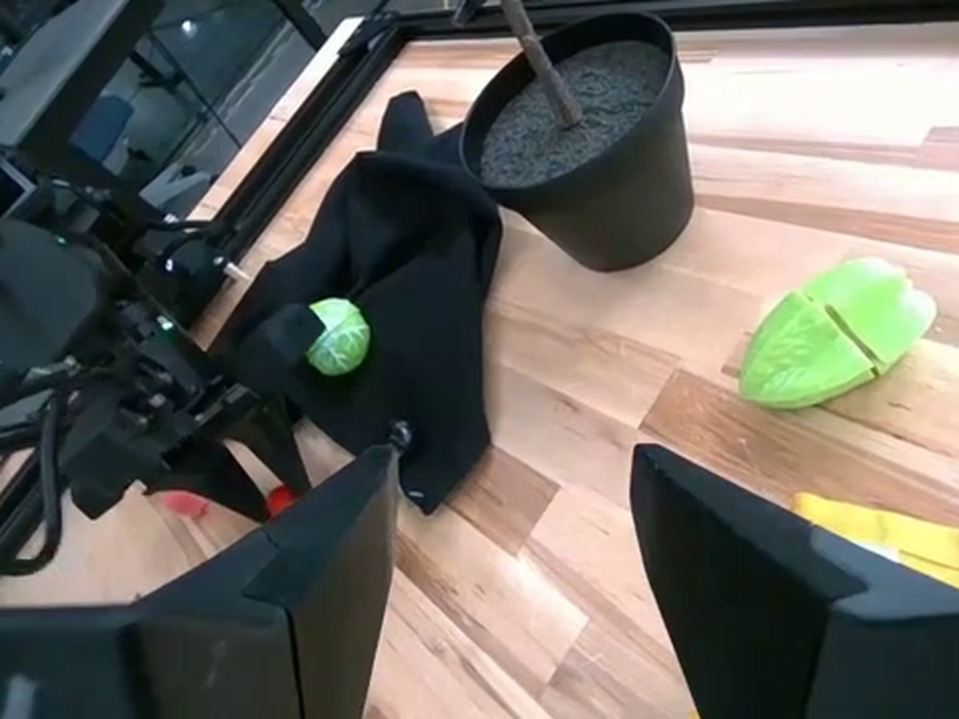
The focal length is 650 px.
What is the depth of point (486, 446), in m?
0.367
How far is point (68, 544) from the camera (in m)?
0.568
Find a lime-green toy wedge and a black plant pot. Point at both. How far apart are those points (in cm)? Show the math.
Lime-green toy wedge: at (836, 334), depth ≈ 25.8 cm
Black plant pot: at (586, 132), depth ≈ 33.1 cm
Offset in the image plane ≈ 13.7 cm
Depth offset = 33.1 - 25.8 = 7.3 cm
Distance = sqrt(offset in the image plane^2 + depth offset^2) = sqrt(13.7^2 + 7.3^2) = 15.5 cm
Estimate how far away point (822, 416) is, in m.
0.282
